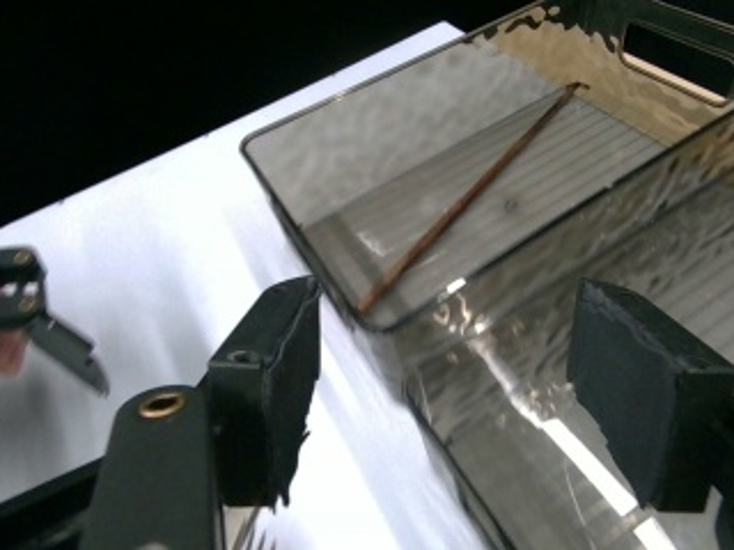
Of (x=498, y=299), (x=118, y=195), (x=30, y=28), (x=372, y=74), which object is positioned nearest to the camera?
(x=498, y=299)

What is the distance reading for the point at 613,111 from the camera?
345mm

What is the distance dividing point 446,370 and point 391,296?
0.109m

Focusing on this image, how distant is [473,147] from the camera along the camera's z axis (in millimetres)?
350

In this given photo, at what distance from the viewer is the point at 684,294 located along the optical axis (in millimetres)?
247

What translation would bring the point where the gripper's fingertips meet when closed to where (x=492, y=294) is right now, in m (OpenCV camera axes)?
(0.036, 0.001, 0.091)

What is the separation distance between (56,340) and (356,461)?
0.458 ft

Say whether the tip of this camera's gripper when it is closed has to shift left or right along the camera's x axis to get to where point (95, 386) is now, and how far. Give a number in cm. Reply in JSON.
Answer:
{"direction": "left", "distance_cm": 13.0}

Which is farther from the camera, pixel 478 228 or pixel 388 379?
pixel 478 228

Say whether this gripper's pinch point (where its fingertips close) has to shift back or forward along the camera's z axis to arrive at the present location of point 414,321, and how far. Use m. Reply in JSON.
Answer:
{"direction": "forward", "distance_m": 0.073}

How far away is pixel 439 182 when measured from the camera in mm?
336

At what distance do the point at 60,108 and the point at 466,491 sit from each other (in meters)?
0.684

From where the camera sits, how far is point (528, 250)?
199 millimetres

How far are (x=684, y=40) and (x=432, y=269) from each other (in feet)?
0.662

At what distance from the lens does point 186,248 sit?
0.352 m

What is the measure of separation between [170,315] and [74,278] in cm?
9.2

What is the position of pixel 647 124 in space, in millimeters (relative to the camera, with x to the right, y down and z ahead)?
(192, -103, 328)

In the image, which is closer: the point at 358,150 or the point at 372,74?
the point at 358,150

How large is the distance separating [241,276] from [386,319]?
105mm

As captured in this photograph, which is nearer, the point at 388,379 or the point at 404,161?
the point at 388,379

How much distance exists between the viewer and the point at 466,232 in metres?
0.303

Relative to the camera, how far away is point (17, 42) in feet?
1.884

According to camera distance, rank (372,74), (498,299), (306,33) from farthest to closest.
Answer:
(306,33) → (372,74) → (498,299)

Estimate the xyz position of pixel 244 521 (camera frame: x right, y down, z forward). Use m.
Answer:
(-0.055, 0.111, 0.226)

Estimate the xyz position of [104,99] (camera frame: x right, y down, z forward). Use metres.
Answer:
(-0.334, -0.224, 0.655)

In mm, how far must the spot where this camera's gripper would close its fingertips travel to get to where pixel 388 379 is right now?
123

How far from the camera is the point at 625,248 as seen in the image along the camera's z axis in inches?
7.55
